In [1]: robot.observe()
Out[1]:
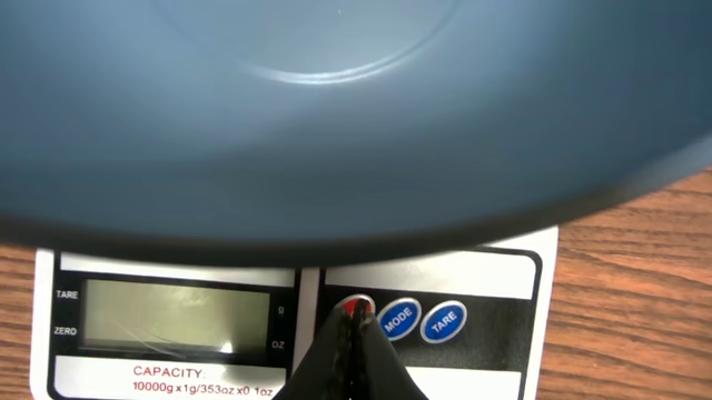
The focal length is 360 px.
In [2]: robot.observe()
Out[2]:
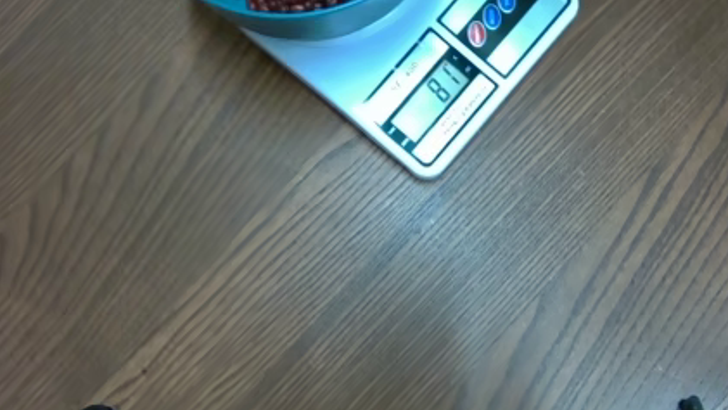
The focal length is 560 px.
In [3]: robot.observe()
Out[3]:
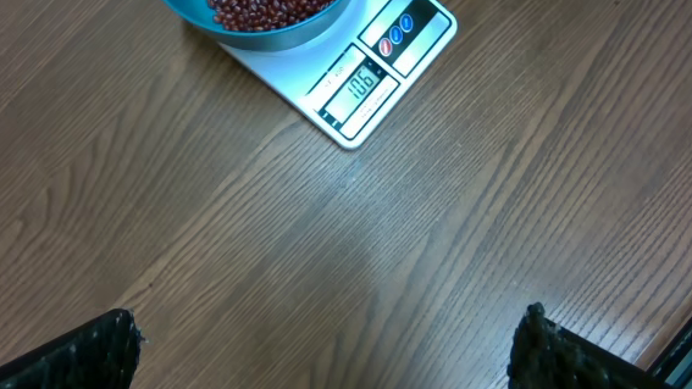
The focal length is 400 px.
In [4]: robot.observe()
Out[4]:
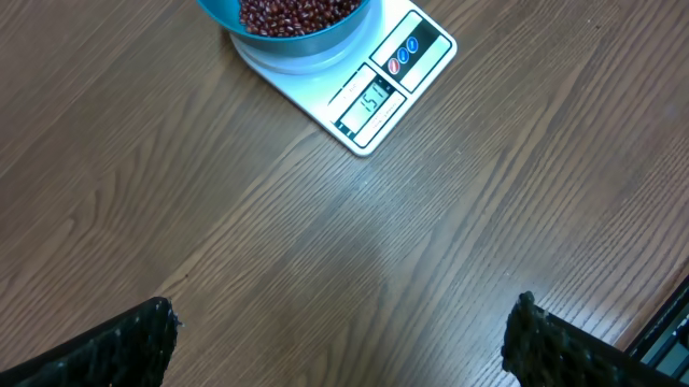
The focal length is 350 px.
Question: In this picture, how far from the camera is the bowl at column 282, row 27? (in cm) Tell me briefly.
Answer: 31.6 cm.

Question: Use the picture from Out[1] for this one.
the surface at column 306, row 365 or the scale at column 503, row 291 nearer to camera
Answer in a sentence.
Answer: The closer one is the surface at column 306, row 365.

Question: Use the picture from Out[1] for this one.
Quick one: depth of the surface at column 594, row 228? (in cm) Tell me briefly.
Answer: Depth: 13.8 cm.

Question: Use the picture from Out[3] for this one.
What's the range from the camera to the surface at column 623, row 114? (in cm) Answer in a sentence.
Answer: That's 35.6 cm.

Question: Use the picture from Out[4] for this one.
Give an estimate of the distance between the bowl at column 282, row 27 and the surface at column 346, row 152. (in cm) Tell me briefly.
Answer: Roughly 12.9 cm in a straight line.

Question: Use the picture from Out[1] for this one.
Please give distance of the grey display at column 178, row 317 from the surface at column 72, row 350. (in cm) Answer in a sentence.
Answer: I get 3.0 cm.

